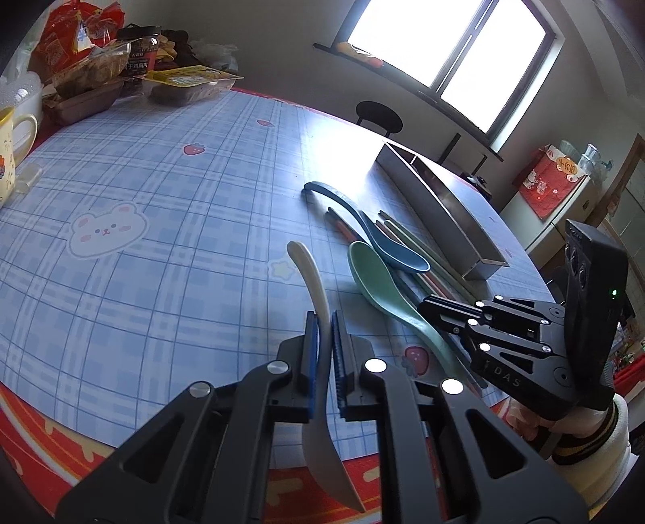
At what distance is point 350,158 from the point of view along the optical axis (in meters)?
0.37

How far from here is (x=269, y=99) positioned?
460 mm

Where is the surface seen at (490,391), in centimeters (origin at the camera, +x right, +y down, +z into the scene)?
(15.6, 12.3, 16.6)

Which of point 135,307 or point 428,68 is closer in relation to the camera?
point 135,307

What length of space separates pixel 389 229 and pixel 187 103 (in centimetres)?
36.6

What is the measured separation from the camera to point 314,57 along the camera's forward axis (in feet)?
3.02

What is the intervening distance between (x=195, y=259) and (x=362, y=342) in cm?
11.5

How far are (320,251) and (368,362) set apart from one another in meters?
0.13

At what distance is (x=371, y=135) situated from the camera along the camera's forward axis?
553 millimetres

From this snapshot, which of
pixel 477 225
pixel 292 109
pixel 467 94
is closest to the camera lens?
pixel 477 225

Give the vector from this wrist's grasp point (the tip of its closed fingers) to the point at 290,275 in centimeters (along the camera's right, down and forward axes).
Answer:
(-2.2, -2.3, 4.0)

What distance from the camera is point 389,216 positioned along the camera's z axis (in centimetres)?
28.1

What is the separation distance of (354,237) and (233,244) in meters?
0.11

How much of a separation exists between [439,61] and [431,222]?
4.918 ft

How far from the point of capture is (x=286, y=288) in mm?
162

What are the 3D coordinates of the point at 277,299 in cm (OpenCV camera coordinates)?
(-2.8, 2.6, 15.4)

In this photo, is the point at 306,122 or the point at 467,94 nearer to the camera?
the point at 306,122

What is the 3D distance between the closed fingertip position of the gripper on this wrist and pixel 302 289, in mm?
41

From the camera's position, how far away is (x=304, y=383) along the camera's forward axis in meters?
0.07

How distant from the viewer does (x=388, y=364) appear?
0.08 metres

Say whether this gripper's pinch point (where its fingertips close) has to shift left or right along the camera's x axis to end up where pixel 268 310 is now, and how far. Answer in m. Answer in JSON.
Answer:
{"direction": "left", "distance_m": 0.033}

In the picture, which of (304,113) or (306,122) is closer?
(306,122)

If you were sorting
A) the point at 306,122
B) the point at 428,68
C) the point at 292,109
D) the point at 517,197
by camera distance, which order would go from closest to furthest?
the point at 306,122
the point at 292,109
the point at 428,68
the point at 517,197

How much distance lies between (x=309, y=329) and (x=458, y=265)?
0.24m

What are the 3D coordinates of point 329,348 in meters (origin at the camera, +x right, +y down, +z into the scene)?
(0.003, 0.040, 0.105)

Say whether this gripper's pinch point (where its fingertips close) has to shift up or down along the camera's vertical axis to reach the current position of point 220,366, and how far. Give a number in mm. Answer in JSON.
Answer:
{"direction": "down", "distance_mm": 21}

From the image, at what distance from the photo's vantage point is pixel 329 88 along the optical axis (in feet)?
3.48
